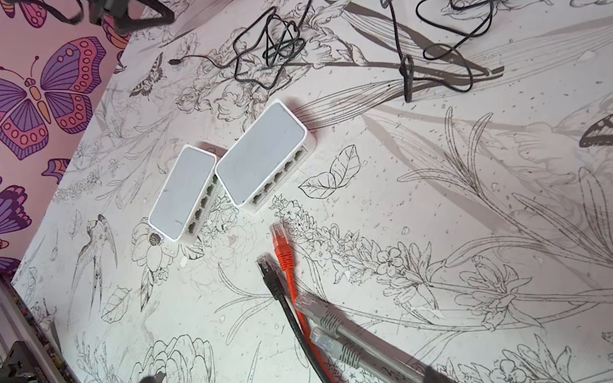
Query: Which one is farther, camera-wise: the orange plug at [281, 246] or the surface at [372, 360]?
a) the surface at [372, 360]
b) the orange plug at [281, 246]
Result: b)
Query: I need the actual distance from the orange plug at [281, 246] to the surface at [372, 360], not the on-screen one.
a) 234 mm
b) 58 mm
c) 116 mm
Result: c)
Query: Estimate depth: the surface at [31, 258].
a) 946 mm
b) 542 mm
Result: b)
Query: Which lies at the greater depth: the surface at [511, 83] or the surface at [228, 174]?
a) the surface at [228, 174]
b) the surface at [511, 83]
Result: a)
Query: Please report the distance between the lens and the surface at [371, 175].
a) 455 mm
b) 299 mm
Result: b)
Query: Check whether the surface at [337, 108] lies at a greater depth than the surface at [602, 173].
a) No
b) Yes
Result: b)
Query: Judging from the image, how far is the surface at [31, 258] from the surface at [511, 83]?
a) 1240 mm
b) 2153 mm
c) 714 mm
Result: c)
